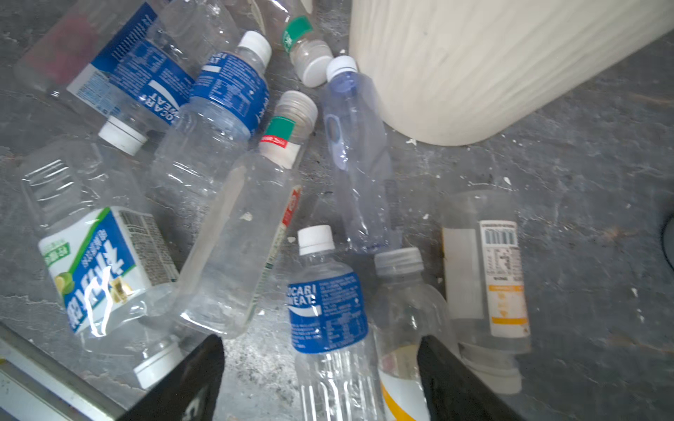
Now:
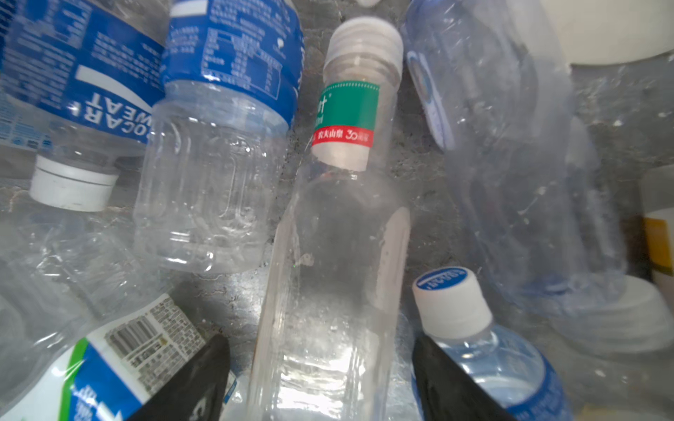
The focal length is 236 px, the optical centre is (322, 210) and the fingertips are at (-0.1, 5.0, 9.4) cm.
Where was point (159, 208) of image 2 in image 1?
[171, 150]
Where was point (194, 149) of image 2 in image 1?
[196, 127]
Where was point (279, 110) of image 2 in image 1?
[244, 122]
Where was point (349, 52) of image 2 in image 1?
[286, 104]
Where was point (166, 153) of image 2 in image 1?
[182, 127]
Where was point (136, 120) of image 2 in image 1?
[169, 111]
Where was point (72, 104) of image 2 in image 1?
[142, 95]
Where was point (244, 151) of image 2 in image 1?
[220, 134]
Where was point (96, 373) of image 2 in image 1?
[110, 225]
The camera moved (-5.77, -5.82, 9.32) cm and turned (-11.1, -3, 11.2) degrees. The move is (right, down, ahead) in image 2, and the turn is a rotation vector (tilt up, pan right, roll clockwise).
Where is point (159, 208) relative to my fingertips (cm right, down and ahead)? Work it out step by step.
In image 1: (171, 150)
Lens distortion: small, but non-square pixels can throw off triangulation
Depth ≈ 9.9 cm
Right of the camera = (x − centre x) × depth ÷ focal length = (159 − 322) × 9.9 ÷ 236 = -6.8 cm
Down from the camera = (y − centre y) × depth ÷ focal length = (208 − 210) × 9.9 ÷ 236 = -0.1 cm
From the fingertips = (right, down, depth) − fingertips = (-6.8, -0.1, 9.9) − (-0.1, 5.0, 9.4) = (-6.7, -5.1, 0.5) cm
Between the fingers? no
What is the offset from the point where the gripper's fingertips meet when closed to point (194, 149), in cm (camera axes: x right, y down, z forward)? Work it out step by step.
In image 1: (196, 127)
Lens distortion: small, but non-square pixels can throw off triangulation
Depth ≈ 9.7 cm
Right of the camera ≈ -5.2 cm
Down from the camera ≈ -2.3 cm
From the fingertips = (right, down, depth) − fingertips = (-5.2, -2.3, 9.7) − (-0.1, 5.0, 9.4) = (-5.1, -7.3, 0.3) cm
Between the fingers? no
